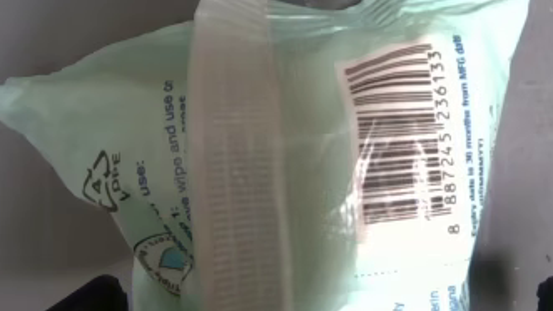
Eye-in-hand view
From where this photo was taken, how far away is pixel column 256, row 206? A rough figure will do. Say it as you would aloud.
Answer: Three inches.
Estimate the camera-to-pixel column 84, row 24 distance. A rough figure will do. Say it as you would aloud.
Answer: Four inches.
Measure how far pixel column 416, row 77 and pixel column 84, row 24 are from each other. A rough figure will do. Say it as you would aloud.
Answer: Three inches.
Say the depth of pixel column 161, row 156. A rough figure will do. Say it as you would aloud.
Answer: Three inches.
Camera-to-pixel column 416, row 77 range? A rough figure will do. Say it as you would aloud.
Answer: Three inches.
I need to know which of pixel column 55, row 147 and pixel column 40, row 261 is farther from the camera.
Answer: Pixel column 40, row 261.
